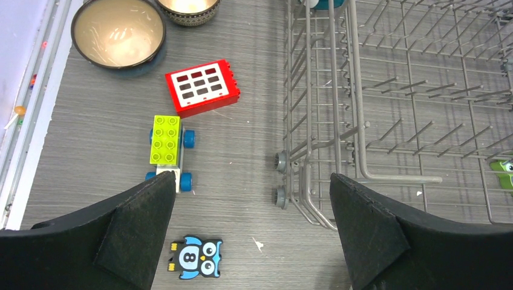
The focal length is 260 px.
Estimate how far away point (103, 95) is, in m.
0.400
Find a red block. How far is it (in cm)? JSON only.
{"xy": [202, 84], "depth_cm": 39.0}
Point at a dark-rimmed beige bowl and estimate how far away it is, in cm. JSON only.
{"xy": [118, 26], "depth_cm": 38.7}
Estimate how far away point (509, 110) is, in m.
0.495
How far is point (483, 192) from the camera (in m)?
0.446
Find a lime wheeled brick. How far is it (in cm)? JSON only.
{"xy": [164, 156], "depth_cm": 32.4}
